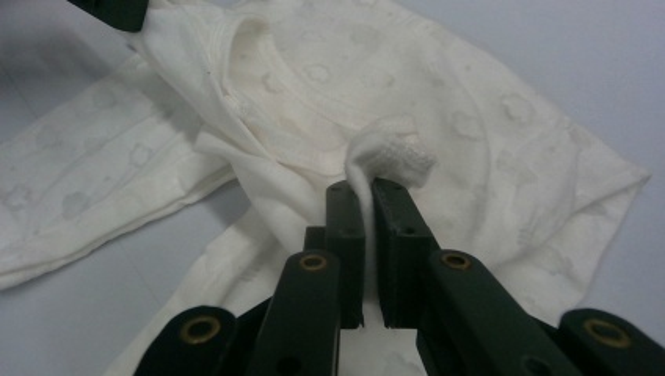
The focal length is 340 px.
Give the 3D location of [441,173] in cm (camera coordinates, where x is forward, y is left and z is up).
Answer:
(17.5, -5.6, 0.7)

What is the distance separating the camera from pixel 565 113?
0.195 m

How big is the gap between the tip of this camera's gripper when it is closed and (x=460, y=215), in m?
0.072

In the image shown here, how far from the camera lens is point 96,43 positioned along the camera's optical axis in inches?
9.77

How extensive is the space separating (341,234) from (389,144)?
5.2 centimetres

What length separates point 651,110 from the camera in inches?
7.71

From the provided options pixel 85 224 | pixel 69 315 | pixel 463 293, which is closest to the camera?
pixel 463 293

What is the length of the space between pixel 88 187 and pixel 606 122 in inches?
11.31

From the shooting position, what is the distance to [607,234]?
158mm

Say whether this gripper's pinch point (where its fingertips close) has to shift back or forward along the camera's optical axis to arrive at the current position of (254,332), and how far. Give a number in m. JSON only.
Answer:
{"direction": "back", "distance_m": 0.049}

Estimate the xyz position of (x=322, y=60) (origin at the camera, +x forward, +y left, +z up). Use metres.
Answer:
(0.222, 0.006, 0.083)

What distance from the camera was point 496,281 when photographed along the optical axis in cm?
6.5

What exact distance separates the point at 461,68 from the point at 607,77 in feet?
0.295

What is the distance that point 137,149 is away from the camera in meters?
0.192

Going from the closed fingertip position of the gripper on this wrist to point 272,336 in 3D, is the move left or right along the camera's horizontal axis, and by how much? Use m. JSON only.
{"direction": "left", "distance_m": 0.018}

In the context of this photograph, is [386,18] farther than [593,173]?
Yes

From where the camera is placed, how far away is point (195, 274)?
152 millimetres

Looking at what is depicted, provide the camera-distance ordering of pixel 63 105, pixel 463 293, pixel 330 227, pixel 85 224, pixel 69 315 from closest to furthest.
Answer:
pixel 463 293
pixel 330 227
pixel 69 315
pixel 85 224
pixel 63 105

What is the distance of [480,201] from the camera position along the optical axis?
16.5 cm

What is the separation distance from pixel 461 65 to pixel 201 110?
6.30 inches

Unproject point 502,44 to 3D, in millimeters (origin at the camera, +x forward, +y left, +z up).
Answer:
(229, -115, 96)

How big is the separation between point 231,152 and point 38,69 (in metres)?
0.189

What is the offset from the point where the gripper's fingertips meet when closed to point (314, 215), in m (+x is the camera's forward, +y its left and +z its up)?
(0.016, 0.015, -0.004)

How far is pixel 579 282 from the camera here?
0.147 metres

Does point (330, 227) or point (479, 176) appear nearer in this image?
point (330, 227)

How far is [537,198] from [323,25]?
0.581 ft
